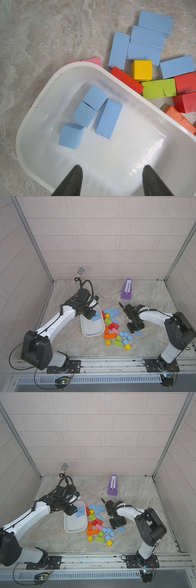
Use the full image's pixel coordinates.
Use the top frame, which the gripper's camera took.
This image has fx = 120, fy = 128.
The smooth white tub at (x=33, y=156) lies ahead of the gripper tips, along the gripper axis, by 0.059 metres.
The horizontal offset in the image from the tool tip to the smooth white tub at (x=33, y=156) is 0.112 metres left.
